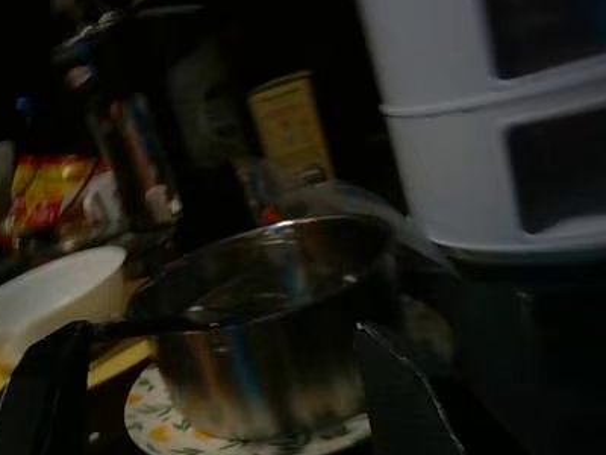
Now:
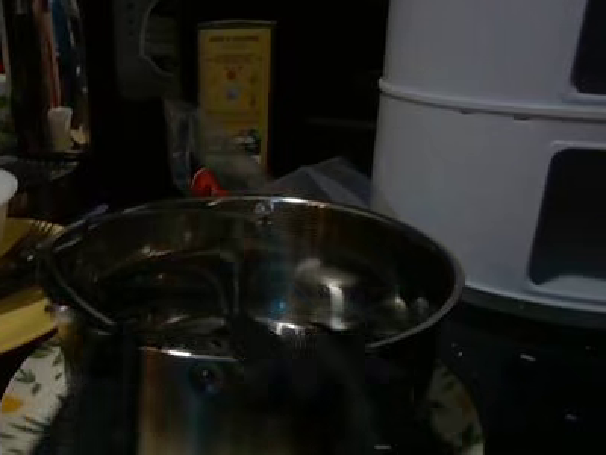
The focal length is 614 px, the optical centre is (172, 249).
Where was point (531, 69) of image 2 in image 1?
[462, 75]
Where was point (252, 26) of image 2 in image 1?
[291, 81]
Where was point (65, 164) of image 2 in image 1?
[168, 230]
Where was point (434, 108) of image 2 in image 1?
[412, 119]
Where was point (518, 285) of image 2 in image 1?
[516, 239]
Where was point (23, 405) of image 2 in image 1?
[142, 398]
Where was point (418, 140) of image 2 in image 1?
[411, 145]
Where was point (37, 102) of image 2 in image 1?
[136, 190]
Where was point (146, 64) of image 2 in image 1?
[211, 136]
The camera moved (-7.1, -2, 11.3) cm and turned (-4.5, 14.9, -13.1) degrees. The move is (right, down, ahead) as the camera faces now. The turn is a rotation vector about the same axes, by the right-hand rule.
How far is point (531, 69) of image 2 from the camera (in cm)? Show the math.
Match in image 1: (462, 75)
Lens distortion: small
With the camera's turn undone = (462, 75) rotated by (4.5, -14.9, 13.1) degrees = (323, 89)
Parallax in x = 323 - 531 = -208 px
Pixels from centre = 323 - 172 = 151 px
Depth = (focal length * move right - pixels from centre * move ahead) / parallax = (614 * (-7.1) - 151 * 11.3) / (-208) = (-4359.4 - 1706.3) / (-208) = -6065.7 / (-208) = 29.2 cm
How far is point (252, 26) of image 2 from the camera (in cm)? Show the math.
Match in image 1: (291, 81)
Lens distortion: small
With the camera's turn undone = (291, 81) rotated by (4.5, -14.9, 13.1) degrees = (172, 46)
Parallax in x = 172 - 252 = -80 px
Pixels from centre = 172 - 172 = 0 px
Depth = (focal length * move right - pixels from centre * move ahead) / parallax = (614 * (-7.1) - 0 * 11.3) / (-80) = (-4359.4 - 0) / (-80) = -4359.4 / (-80) = 54.5 cm
